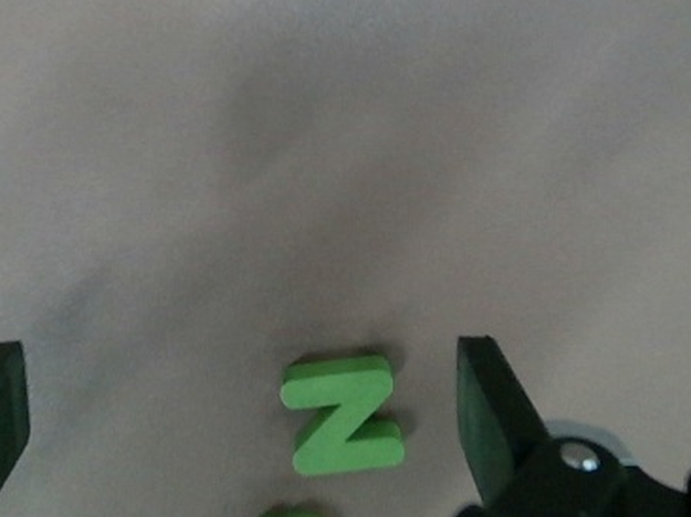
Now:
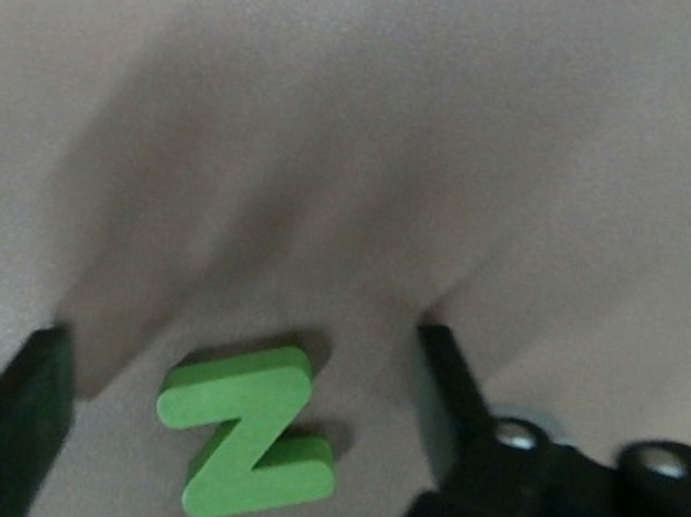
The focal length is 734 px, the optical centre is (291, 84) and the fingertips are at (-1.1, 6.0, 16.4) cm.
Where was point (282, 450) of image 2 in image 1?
[366, 429]
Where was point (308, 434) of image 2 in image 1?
[384, 419]
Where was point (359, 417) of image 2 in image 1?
[422, 408]
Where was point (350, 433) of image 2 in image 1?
[415, 419]
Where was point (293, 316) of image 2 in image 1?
[380, 331]
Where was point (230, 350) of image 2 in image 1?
[334, 354]
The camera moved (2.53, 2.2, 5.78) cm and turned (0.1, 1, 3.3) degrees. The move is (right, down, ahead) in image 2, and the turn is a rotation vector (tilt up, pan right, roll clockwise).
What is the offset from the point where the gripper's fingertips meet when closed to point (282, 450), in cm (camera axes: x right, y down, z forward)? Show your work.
Match in image 1: (366, 429)
Lens distortion: small
Corrected for the turn = (366, 429) rotated by (-0.1, -1, -3.3) degrees = (373, 425)
Disparity in x = 373 - 282 = 91 px
Pixels from centre = 373 - 291 = 82 px
Depth = (focal length * move right - pixels from centre * move ahead) / disparity = (734 * 2.53 - 82 * 5.78) / 91 = (1857.02 - 473.96) / 91 = 1383.06 / 91 = 15.2 cm
Right of the camera = (x - centre x) * depth / focal length = (282 - 291) * 15.2 / 734 = -0.2 cm
Down from the camera = (y - centre y) * depth / focal length = (450 - 84) * 15.2 / 734 = 7.6 cm
From the fingertips = (right, down, depth) - fingertips = (-0.2, 7.6, 15.2) - (-1.1, 6.0, 16.4) = (0.9, 1.6, -1.2) cm
If I closed now, would that point be between the fingertips? maybe
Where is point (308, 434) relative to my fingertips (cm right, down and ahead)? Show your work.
Match in image 1: (384, 419)
Lens distortion: small
Corrected for the turn = (384, 419) rotated by (-0.1, -1, -3.3) degrees = (390, 414)
Disparity in x = 390 - 308 = 82 px
Pixels from centre = 390 - 291 = 99 px
Depth = (focal length * move right - pixels from centre * move ahead) / disparity = (734 * 2.53 - 99 * 5.78) / 82 = (1857.02 - 572.22) / 82 = 1284.8 / 82 = 15.7 cm
Right of the camera = (x - centre x) * depth / focal length = (308 - 291) * 15.7 / 734 = 0.4 cm
Down from the camera = (y - centre y) * depth / focal length = (434 - 84) * 15.7 / 734 = 7.5 cm
From the fingertips = (right, down, depth) - fingertips = (0.4, 7.5, 15.7) - (-1.1, 6.0, 16.4) = (1.5, 1.5, -0.7) cm
If I closed now, would that point be between the fingertips? maybe
